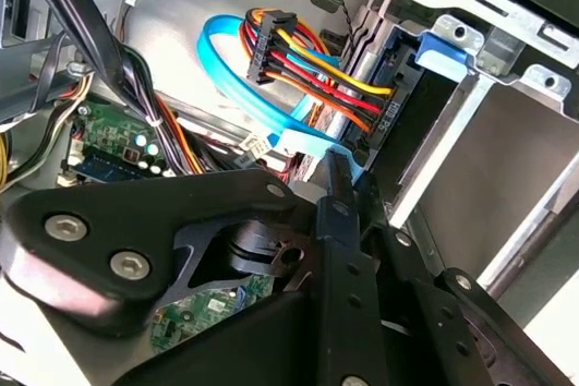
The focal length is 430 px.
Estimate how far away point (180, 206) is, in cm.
9.0
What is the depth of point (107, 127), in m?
0.304
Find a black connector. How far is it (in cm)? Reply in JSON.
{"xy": [276, 19], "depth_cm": 14.3}
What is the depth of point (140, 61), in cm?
23.3
